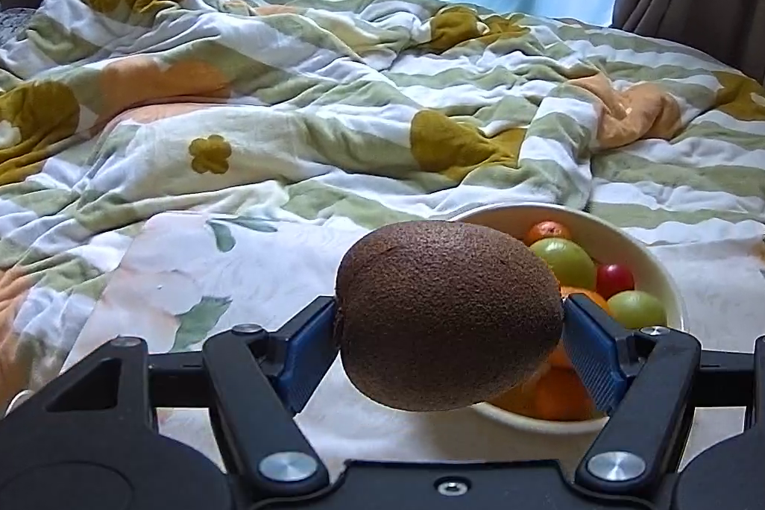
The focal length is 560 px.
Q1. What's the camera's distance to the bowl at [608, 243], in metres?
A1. 0.414

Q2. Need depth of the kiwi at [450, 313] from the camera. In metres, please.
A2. 0.117

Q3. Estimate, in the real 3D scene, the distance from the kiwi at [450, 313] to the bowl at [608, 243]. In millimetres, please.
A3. 321

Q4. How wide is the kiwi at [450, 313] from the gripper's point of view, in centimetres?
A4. 5.2

